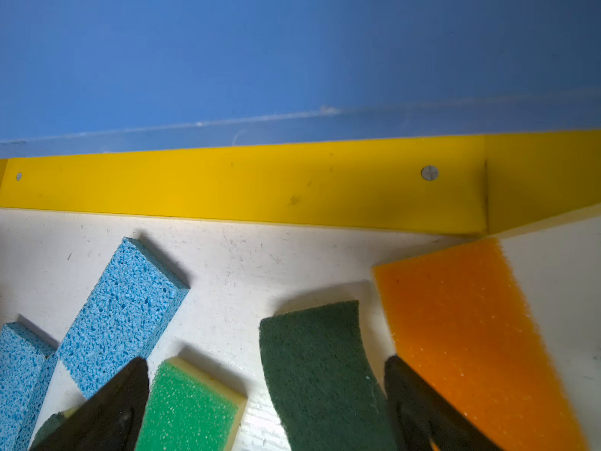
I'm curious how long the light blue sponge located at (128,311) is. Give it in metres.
0.125
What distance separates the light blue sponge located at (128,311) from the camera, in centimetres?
21.7
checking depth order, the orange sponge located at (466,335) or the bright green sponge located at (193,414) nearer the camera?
orange sponge
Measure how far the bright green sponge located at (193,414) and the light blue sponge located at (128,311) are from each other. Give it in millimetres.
95
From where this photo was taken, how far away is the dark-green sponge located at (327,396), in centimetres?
14.9
